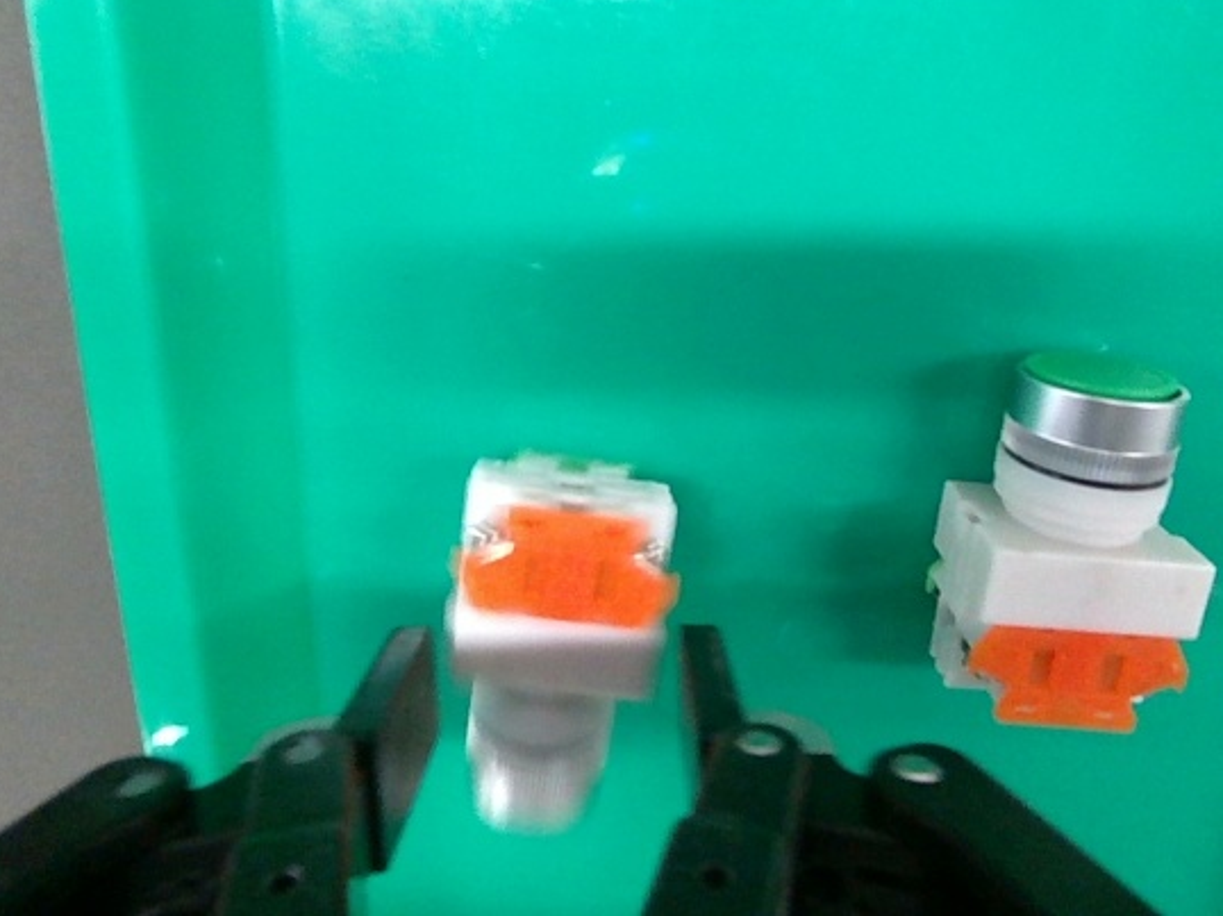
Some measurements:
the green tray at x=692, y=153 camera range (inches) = 6
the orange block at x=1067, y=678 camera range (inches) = 6
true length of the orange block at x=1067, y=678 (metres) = 0.04
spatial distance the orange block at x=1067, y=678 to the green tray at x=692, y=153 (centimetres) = 11
